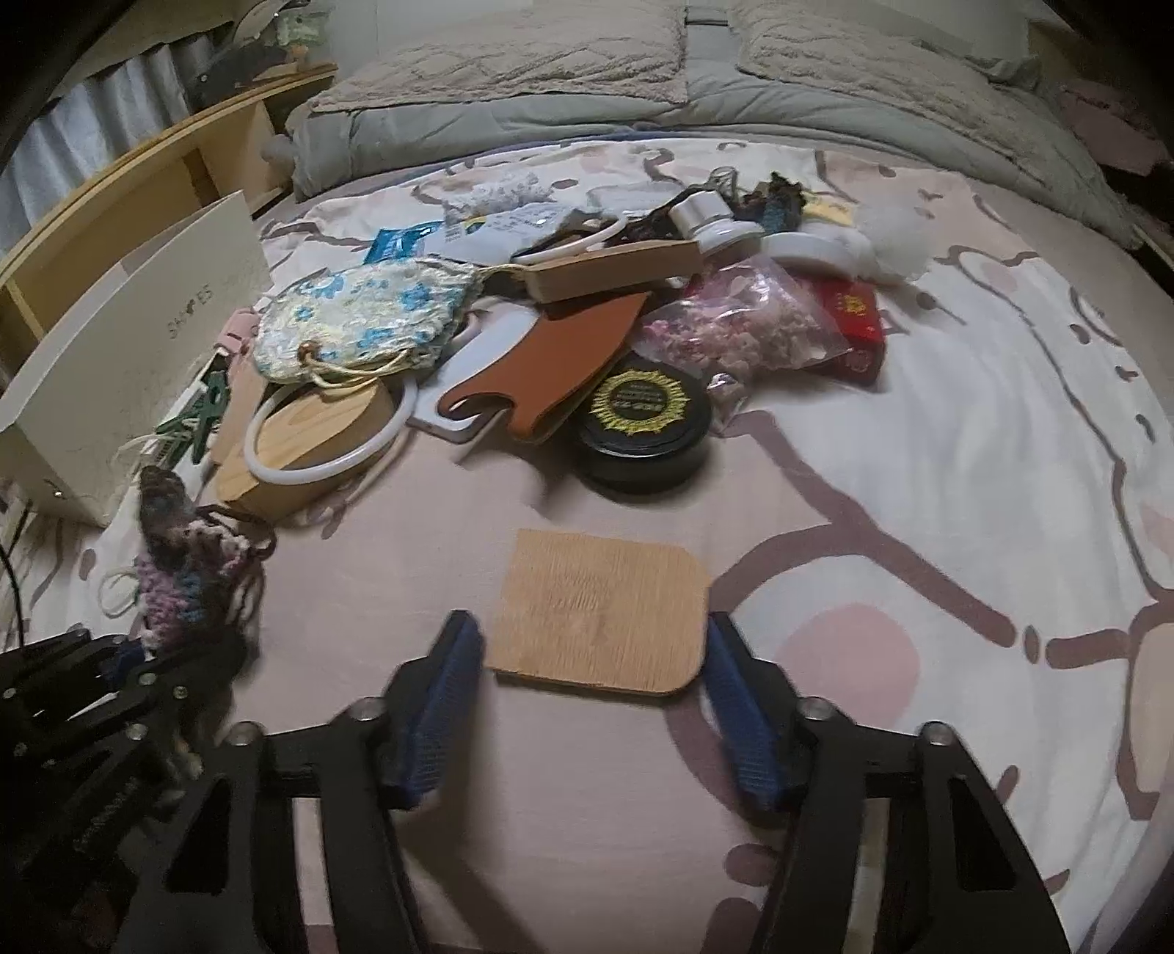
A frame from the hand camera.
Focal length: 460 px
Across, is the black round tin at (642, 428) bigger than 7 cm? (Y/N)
N
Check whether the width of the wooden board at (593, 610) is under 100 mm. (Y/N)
Y
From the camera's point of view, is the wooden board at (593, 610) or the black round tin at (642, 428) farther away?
The black round tin sits farther back.
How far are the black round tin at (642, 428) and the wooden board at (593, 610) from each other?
roughly 56 mm
